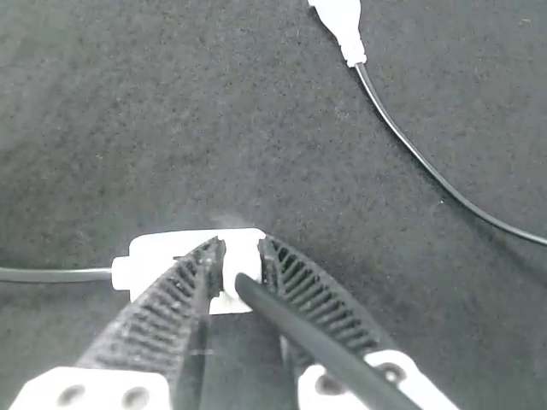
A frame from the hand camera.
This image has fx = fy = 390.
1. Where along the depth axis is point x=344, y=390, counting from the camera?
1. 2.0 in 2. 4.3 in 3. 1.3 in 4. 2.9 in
4
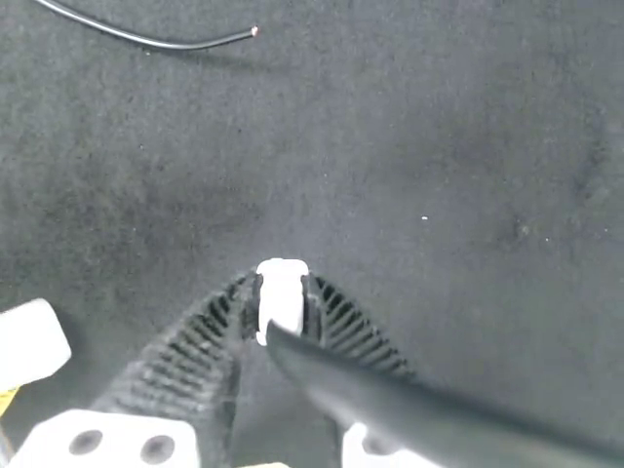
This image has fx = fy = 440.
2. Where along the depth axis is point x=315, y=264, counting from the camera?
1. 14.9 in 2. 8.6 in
2
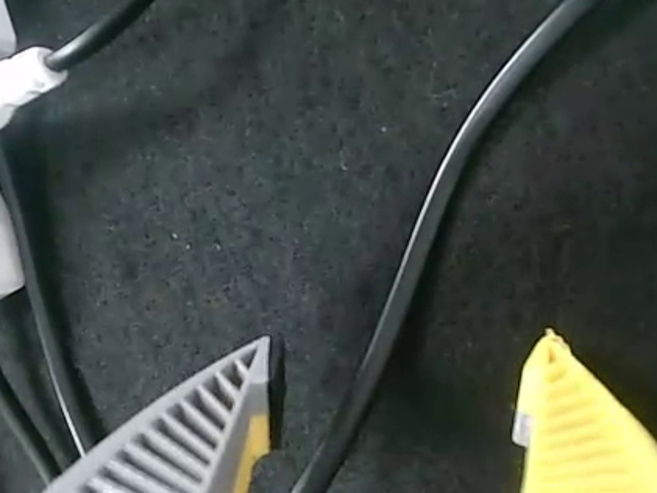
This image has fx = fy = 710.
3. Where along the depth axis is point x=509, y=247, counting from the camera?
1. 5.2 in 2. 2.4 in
1
